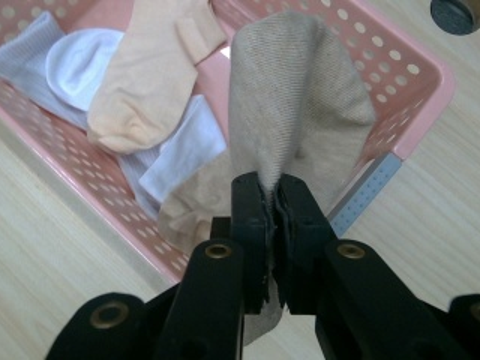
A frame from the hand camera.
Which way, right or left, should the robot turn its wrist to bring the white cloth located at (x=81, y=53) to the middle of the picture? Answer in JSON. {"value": "left"}
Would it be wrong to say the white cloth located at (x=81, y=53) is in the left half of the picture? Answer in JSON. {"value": "no"}
